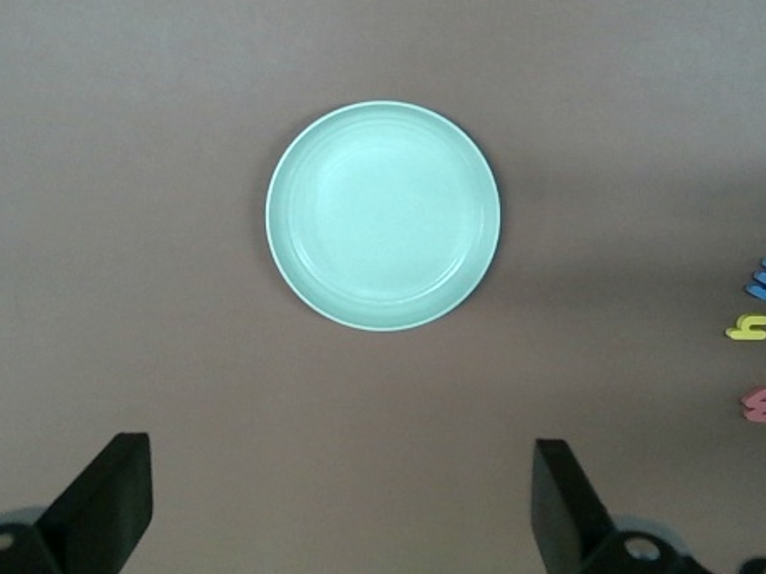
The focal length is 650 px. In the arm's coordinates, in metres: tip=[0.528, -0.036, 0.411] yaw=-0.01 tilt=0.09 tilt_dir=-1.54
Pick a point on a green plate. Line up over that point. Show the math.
Green plate: pixel (382, 213)
Spot straight below the gripper: (371, 214)
Offset right in the image ~ 0.010 m
Offset up in the image ~ 0.001 m
Image right, in the arm's axes = (cos(yaw), sin(yaw)) = (cos(-0.01), sin(-0.01)) = (1.000, -0.010)
Image up, in the arm's axes = (-sin(yaw), cos(yaw)) = (0.010, 1.000)
Move = offset right * image right + offset up * image up = 0.010 * (1.000, -0.010) + 0.001 * (0.010, 1.000) = (0.010, 0.001) m
Goal = tip + move = (0.528, -0.036) + (0.010, 0.001) = (0.538, -0.035) m
Distance to move = sqrt(0.010**2 + 0.001**2) = 0.010 m
Lined up before moving (within 0.02 m)? 0.010 < 0.02, so yes
